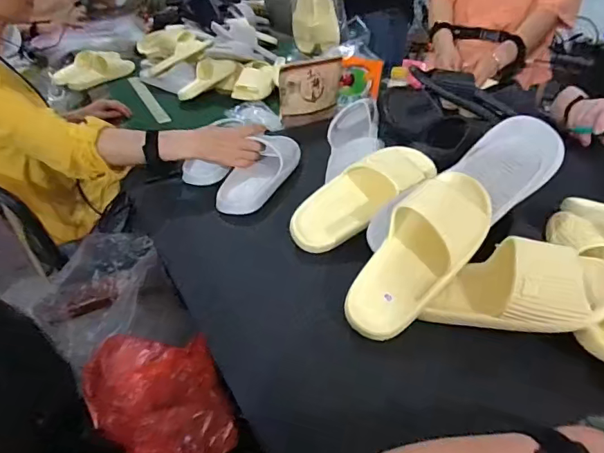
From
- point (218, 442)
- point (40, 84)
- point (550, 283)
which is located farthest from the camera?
point (40, 84)

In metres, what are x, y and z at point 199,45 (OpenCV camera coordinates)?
(-0.344, -0.608, 1.541)

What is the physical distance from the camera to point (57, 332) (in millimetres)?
780

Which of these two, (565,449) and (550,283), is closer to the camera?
(565,449)

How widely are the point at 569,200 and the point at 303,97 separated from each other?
0.610m

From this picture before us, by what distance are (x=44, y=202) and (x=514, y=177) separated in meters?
0.936

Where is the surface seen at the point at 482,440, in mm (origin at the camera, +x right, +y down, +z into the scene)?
(124, 147, 323)

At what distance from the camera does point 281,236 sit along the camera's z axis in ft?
2.421

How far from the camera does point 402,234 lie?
0.618 metres

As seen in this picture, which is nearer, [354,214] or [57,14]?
[354,214]

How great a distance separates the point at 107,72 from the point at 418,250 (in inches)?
53.82

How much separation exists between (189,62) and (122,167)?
77.4 cm

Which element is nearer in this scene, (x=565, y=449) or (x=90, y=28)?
(x=565, y=449)

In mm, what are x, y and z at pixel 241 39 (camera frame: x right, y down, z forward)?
(-202, -629, 1543)

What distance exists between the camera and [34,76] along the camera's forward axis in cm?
175.2

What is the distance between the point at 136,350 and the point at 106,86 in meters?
1.157

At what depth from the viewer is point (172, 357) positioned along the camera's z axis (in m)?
0.667

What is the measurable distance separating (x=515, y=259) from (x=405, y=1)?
154.8 cm

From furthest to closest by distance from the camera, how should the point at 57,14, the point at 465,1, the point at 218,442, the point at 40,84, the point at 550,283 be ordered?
the point at 57,14, the point at 40,84, the point at 465,1, the point at 218,442, the point at 550,283

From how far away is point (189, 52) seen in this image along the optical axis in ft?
4.932

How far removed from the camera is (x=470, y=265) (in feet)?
1.973

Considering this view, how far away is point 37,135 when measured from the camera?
893 mm

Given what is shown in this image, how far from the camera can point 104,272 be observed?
0.837m
